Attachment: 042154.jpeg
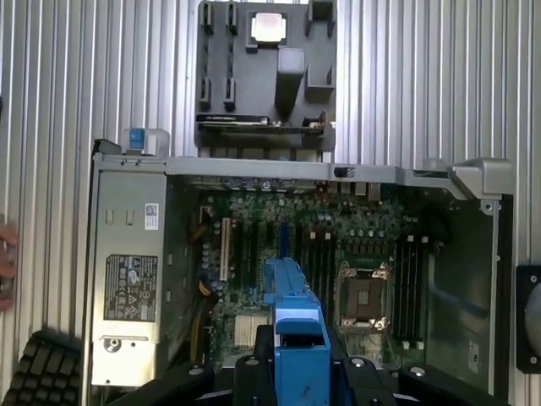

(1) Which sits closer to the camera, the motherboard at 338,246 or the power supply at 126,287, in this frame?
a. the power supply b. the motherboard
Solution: a
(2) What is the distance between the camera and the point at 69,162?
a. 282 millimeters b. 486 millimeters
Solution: b
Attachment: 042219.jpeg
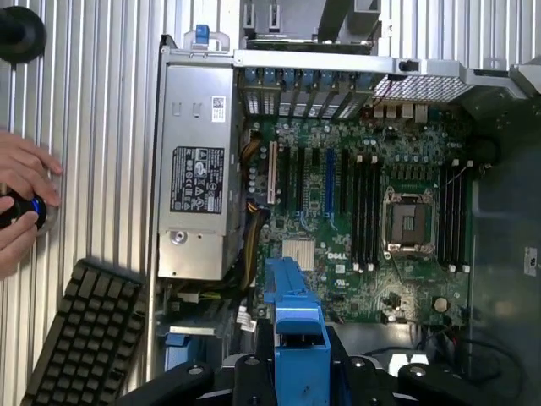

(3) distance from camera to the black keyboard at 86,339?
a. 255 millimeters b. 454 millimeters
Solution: b
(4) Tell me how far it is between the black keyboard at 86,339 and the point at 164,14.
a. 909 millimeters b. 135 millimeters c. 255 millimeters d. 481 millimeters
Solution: d
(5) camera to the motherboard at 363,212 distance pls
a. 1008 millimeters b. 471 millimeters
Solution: b
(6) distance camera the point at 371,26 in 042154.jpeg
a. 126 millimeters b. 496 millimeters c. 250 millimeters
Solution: b
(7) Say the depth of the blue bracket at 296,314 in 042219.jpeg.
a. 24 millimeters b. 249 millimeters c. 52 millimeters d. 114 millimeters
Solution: d
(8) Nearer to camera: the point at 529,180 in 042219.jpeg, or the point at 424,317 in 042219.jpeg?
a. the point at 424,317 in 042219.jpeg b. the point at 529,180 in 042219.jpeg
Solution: b
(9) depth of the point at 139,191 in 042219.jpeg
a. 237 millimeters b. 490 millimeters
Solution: b
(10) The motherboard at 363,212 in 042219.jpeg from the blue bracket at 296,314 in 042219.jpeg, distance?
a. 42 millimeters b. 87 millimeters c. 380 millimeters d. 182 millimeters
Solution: c
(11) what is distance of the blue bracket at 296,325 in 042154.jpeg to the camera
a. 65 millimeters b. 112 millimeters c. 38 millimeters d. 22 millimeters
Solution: b
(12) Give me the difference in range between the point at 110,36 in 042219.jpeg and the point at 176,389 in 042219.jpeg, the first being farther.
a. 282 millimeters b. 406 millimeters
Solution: b
